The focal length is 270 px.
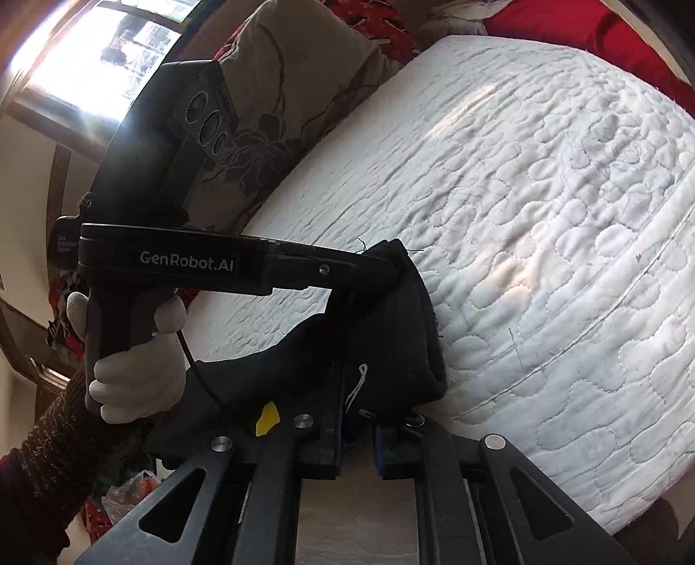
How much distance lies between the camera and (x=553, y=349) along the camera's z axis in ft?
0.300

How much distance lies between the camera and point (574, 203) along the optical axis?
9.8 centimetres

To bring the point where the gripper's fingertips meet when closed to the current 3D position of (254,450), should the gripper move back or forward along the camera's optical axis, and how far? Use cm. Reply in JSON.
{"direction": "back", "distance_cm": 6.2}

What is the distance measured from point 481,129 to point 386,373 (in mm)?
187

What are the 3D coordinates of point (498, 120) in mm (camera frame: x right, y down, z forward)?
(109, -134, 146)

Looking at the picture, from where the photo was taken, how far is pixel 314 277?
113 millimetres

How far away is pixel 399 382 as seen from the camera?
93 mm

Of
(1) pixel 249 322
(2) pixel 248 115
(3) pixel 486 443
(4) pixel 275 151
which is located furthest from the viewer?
(4) pixel 275 151

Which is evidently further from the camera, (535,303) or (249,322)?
(249,322)

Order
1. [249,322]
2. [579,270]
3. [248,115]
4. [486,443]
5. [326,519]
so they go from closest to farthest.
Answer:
[486,443] < [579,270] < [326,519] < [249,322] < [248,115]

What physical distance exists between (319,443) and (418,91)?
349mm

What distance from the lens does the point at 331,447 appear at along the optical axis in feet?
0.238

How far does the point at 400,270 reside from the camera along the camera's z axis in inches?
5.12

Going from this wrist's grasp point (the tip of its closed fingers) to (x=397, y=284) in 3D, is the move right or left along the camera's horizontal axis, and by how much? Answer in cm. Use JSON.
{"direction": "right", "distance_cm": 2.0}

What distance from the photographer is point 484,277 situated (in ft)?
0.417

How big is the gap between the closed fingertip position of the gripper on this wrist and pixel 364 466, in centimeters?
6.5

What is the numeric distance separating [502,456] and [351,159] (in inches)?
11.94

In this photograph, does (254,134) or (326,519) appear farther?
(254,134)

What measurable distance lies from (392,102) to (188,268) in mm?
324

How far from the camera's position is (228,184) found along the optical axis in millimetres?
420

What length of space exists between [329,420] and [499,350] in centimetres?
8.2

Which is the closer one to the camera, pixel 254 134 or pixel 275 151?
pixel 254 134

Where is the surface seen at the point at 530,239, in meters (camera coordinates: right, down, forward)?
(0.090, -0.030, 0.113)

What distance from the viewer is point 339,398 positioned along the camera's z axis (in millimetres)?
97

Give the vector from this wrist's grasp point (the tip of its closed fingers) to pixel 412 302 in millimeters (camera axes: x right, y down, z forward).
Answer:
(24, -35, -15)

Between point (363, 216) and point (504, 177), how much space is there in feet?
0.396

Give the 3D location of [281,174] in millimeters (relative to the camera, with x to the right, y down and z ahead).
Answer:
(-135, -231, 449)
